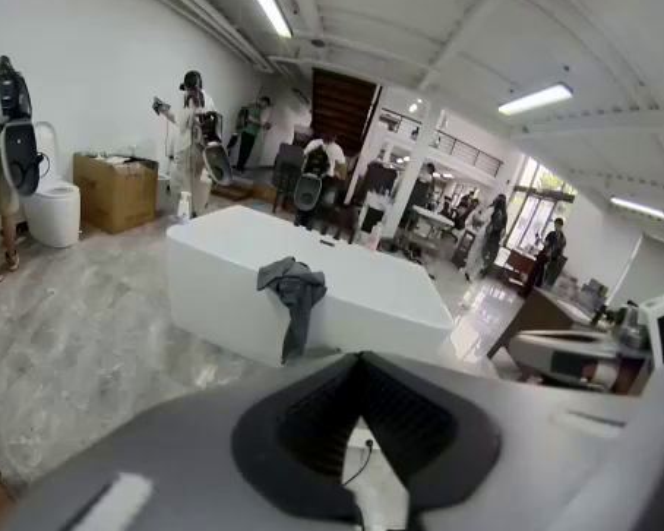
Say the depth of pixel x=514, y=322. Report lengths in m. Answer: approx. 1.42 m
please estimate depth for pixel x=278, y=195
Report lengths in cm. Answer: approx. 327 cm
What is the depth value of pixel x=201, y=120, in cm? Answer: approx. 176 cm
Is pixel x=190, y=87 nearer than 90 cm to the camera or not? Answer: no
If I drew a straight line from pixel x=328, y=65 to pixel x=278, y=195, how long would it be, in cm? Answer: approx. 224 cm
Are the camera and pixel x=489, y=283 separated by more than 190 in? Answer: no
